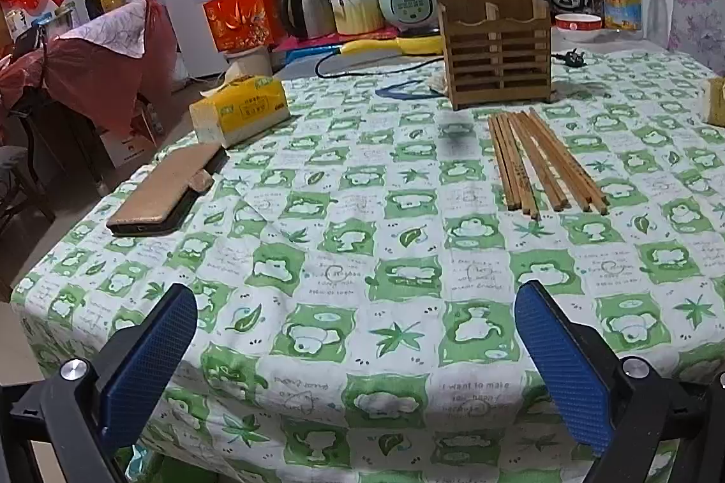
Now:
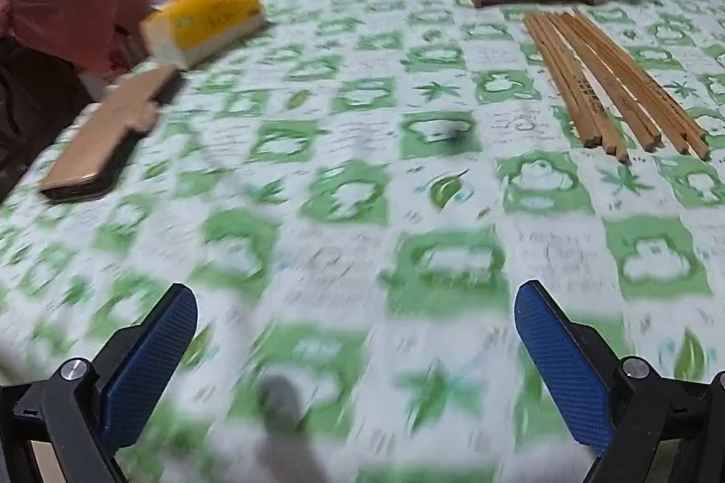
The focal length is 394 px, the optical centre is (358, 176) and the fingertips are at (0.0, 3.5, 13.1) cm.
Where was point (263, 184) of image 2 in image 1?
[293, 231]
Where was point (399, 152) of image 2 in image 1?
[383, 214]
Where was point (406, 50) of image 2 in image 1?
[395, 145]
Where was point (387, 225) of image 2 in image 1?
[371, 255]
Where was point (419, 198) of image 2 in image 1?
[393, 240]
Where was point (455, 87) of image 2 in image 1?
[426, 173]
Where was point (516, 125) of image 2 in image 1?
[463, 198]
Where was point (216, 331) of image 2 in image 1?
[263, 309]
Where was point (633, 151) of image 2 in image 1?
[544, 211]
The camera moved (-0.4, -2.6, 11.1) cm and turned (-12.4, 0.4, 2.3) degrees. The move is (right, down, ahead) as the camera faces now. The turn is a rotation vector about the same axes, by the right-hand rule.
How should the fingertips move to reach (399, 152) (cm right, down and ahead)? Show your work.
Same point in image 1: (383, 214)
Lens distortion: too large to triangulate
Depth ≈ 21.1 cm
Right of the camera = (x - centre x) · depth / focal length = (399 - 358) · 21.1 / 394 = 2.2 cm
Down from the camera = (y - centre y) · depth / focal length = (152 - 176) · 21.1 / 394 = -1.3 cm
Offset = (right, down, depth) - fingertips = (2.2, -1.3, 21.1) - (0.0, 3.5, 13.1) = (2.2, -4.8, 8.0) cm
Between the fingers? no
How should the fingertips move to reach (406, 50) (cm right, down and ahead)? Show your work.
Same point in image 1: (395, 145)
Lens distortion: too large to triangulate
Depth ≈ 30.8 cm
Right of the camera ≈ 3.9 cm
Down from the camera ≈ -10.3 cm
Offset = (right, down, depth) - fingertips = (3.9, -10.3, 30.8) - (0.0, 3.5, 13.1) = (3.9, -13.8, 17.7) cm
Between the fingers? no
